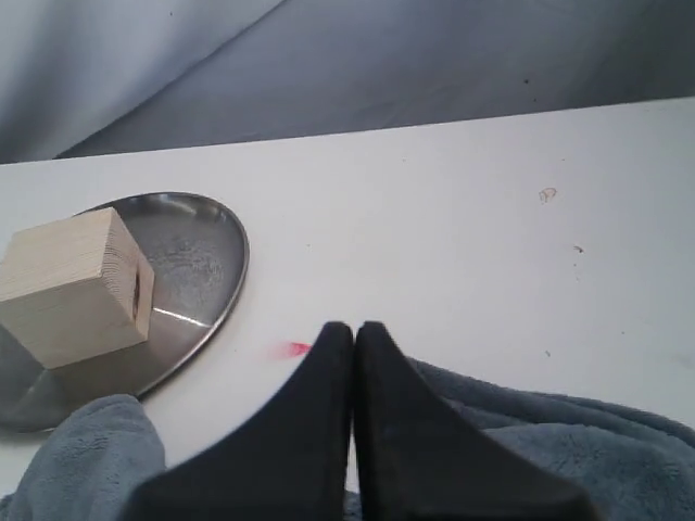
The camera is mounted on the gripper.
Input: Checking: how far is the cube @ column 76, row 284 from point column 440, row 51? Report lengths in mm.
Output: 652 millimetres
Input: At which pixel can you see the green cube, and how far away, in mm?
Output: not found
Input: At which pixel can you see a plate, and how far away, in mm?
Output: column 207, row 255, 492 millimetres
